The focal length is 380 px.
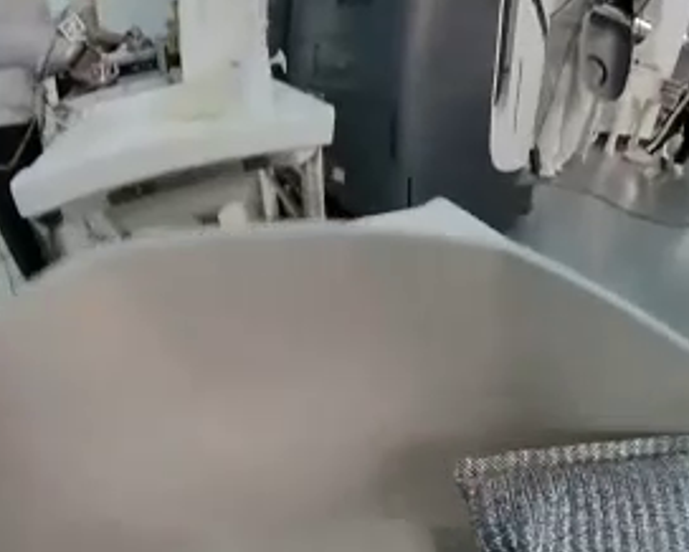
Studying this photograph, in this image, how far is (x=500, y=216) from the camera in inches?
50.55

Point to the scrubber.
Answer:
(591, 505)

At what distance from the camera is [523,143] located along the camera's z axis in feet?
3.87

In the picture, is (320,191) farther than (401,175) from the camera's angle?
No

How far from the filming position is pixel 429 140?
100.8 centimetres

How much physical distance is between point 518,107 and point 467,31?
12.13 inches

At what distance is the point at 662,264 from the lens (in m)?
1.20

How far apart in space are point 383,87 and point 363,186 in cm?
26.9

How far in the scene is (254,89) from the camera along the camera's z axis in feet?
2.67

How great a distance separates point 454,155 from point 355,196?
0.30 m

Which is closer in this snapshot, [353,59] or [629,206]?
[353,59]

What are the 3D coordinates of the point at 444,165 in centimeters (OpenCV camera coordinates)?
(25.8, -31.3, 106.4)

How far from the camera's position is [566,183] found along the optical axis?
6.359 ft

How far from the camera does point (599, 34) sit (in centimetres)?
149.9

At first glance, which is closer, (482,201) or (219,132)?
(219,132)

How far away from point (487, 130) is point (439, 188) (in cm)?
23.0

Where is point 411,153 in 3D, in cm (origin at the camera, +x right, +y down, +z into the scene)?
(15.5, -31.7, 100.1)

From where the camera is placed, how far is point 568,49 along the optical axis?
5.214 feet
